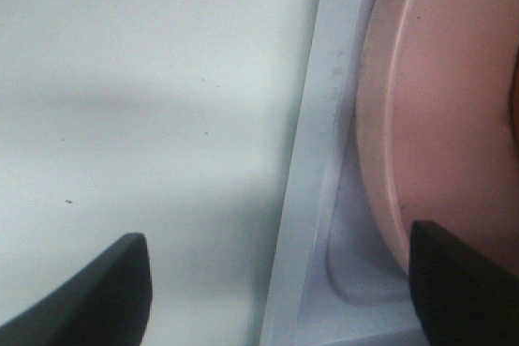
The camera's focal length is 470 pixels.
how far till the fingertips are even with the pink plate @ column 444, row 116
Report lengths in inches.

approximately 3 in

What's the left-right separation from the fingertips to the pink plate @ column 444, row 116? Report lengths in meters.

right 0.07 m

